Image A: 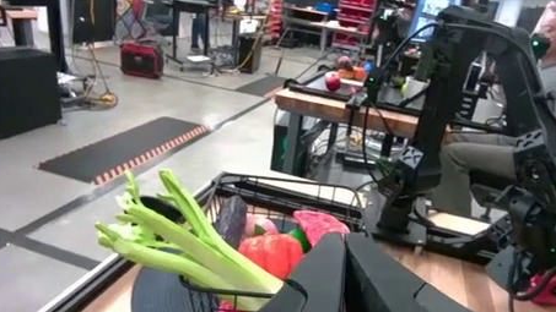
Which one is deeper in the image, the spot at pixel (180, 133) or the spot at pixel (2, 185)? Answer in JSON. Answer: {"answer": "spot at pixel (180, 133)"}
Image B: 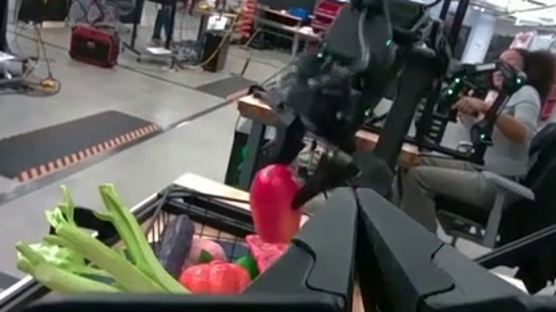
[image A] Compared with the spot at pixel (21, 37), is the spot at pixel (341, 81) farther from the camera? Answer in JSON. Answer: {"answer": false}
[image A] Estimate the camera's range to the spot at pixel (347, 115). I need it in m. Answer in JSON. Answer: {"answer_m": 1.71}
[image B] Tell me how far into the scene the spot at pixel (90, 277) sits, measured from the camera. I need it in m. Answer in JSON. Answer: {"answer_m": 0.40}
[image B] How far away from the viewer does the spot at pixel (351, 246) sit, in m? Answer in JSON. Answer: {"answer_m": 0.07}
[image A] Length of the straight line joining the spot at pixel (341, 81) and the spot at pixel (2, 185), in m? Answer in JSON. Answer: {"answer_m": 2.07}
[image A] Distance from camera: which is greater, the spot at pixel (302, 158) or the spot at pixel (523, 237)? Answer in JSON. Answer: {"answer": "spot at pixel (302, 158)"}
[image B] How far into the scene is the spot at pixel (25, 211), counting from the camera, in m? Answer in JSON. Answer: {"answer_m": 2.24}
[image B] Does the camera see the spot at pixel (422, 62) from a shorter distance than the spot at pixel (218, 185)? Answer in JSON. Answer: {"answer": true}
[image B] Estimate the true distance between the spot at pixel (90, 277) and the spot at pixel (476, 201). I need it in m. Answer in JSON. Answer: {"answer_m": 1.98}
